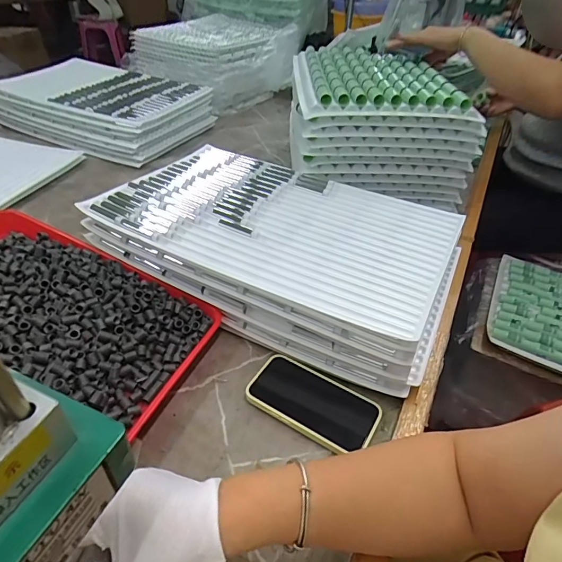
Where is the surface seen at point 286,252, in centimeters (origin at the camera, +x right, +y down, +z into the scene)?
(0.7, -3.9, 55.6)

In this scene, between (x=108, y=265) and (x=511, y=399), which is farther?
(x=511, y=399)

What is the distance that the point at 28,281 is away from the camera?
0.530m

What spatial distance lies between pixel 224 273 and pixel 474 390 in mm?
714

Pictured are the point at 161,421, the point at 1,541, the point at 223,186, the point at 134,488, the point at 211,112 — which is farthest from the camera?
the point at 211,112

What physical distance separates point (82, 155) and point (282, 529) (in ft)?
3.066

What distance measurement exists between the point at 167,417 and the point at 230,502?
0.198 metres

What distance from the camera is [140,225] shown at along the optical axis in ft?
1.849

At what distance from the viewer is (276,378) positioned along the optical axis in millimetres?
562

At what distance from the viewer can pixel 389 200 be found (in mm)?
681

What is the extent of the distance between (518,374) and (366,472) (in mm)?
663

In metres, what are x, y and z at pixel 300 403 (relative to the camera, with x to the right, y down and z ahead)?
(0.028, 0.173, 0.575)

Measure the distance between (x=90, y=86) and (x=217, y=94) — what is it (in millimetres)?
332

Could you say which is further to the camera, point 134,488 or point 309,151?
point 309,151

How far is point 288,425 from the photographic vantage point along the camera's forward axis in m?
0.461

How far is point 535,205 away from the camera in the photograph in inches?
40.70

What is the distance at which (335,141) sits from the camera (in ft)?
2.341

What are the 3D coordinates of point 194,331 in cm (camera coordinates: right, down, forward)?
(-11.3, 6.5, 53.5)

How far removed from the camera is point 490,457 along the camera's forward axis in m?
0.298

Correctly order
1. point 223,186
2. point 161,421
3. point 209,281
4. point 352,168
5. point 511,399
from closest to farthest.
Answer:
1. point 161,421
2. point 209,281
3. point 223,186
4. point 352,168
5. point 511,399

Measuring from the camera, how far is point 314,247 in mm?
569

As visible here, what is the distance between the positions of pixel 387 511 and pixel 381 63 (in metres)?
0.842

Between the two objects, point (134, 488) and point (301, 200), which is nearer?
point (134, 488)
